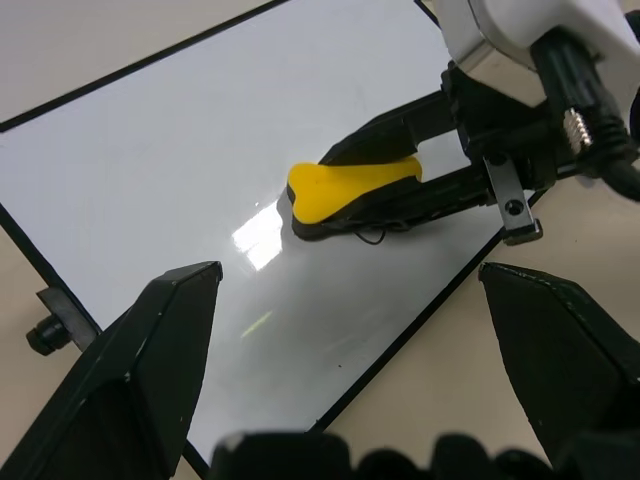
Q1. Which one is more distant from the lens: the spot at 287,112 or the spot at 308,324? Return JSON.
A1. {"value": "spot at 287,112"}

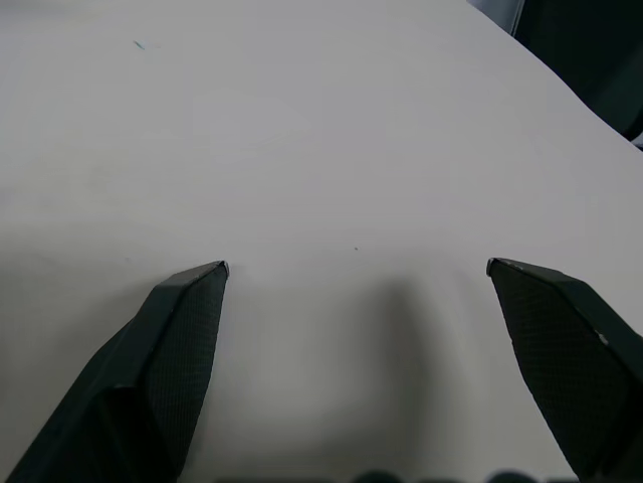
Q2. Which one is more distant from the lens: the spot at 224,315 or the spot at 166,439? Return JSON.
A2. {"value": "spot at 224,315"}

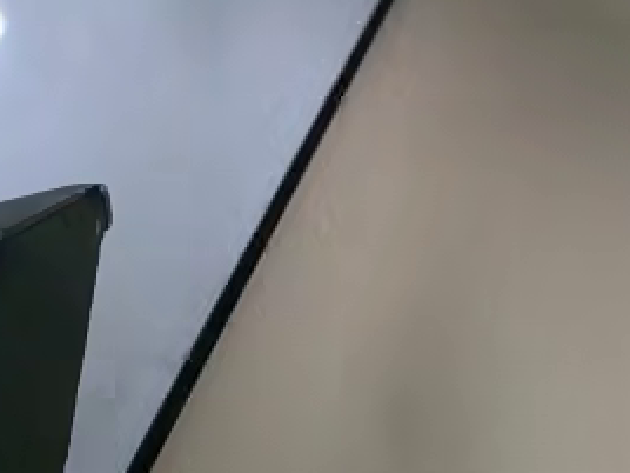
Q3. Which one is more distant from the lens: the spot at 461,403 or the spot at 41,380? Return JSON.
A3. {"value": "spot at 461,403"}

